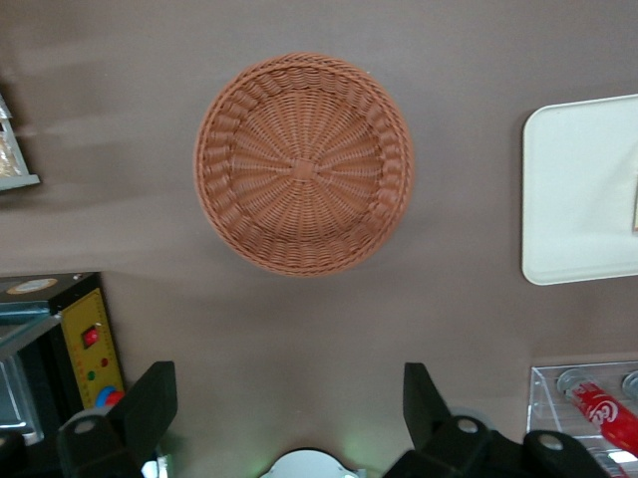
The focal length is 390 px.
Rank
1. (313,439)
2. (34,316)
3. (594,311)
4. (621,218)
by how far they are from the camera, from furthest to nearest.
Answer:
(313,439) → (594,311) → (621,218) → (34,316)

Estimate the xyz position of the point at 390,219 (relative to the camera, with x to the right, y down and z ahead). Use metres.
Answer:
(0.094, -0.034, 0.530)

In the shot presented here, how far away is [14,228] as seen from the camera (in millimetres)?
604

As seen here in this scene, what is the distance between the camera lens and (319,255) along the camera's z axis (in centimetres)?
56.9

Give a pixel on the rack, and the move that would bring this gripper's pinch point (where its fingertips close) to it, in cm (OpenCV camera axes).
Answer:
(547,406), offset (40.0, 22.7, 49.5)

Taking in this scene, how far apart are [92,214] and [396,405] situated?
0.588 m

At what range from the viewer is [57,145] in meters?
0.569

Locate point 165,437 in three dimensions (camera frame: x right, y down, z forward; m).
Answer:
(-0.283, 0.352, 0.698)

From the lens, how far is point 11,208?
0.595 m

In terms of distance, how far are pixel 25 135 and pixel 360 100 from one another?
0.491 metres

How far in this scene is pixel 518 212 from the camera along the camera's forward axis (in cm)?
57.5

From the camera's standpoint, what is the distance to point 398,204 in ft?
1.712

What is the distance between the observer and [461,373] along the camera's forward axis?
0.648 meters

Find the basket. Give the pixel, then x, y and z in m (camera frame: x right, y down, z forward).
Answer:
(304, 165), at (-0.025, -0.113, 0.556)

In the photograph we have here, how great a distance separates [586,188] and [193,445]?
2.554ft

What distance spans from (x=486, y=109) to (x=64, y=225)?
0.657m

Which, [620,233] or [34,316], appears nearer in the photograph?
[34,316]

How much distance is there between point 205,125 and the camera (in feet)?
1.643

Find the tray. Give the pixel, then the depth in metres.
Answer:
(583,200), 0.566 metres

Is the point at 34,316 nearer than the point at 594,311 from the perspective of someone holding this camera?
Yes
